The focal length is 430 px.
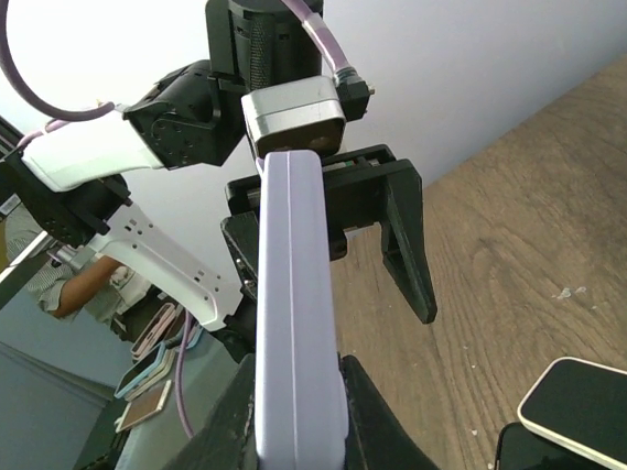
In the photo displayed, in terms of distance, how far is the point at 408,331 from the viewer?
545 mm

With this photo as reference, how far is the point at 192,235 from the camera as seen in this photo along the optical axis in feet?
2.921

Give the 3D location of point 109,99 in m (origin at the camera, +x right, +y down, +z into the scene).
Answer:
(-0.354, -0.235, 0.731)

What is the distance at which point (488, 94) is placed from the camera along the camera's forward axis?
0.729 m

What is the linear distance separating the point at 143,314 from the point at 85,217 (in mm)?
1121

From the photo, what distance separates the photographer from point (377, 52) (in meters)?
0.697

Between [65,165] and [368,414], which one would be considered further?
[65,165]

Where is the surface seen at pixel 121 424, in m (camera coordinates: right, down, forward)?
(-0.411, 0.406, 0.914)

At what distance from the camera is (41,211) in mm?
458

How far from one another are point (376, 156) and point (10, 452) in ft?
11.437

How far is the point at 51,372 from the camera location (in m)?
3.126

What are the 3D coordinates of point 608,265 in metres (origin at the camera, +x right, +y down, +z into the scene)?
(0.287, 0.030, 0.421)

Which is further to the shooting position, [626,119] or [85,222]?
[626,119]

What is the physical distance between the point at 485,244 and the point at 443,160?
28.4cm

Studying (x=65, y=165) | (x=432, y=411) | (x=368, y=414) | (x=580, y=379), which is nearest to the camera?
(x=368, y=414)

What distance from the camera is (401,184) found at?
0.772 ft

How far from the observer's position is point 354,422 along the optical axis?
0.071 meters

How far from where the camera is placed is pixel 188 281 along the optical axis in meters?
0.539

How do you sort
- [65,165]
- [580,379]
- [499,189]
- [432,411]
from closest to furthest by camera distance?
[580,379]
[65,165]
[432,411]
[499,189]

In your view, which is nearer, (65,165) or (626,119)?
(65,165)

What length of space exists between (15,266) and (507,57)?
1.052 m

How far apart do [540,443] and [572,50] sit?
625mm

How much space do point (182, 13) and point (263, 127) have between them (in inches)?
23.29
